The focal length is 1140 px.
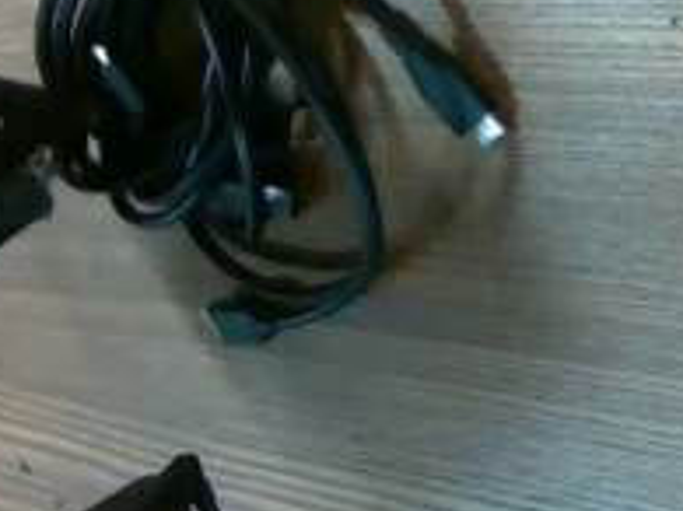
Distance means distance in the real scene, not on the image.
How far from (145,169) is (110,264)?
58 millimetres

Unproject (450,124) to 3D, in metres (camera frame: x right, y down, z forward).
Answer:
(0.031, -0.038, 0.328)

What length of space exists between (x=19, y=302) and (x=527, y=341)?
22.5 centimetres

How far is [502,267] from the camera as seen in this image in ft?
1.079

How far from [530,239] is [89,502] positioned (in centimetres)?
22.1

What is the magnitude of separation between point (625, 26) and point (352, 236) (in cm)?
11.4

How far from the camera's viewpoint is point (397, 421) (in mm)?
363

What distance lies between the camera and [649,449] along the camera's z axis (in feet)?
1.006

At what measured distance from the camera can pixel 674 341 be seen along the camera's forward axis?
29.6cm

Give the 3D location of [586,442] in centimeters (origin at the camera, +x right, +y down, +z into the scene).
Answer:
(6.9, 5.3, 32.0)

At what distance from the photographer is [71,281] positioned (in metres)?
0.454

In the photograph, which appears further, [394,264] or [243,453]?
[243,453]

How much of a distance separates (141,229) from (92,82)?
5.9 cm

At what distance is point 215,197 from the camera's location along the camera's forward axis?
38.6 centimetres

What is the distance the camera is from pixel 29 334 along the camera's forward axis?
1.555 feet

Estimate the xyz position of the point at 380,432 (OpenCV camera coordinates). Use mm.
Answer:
(14, 54, 369)

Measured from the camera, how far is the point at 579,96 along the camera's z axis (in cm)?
30.4

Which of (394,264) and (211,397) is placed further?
(211,397)

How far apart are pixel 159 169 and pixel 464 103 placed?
0.373 ft

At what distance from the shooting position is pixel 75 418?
46.3 cm
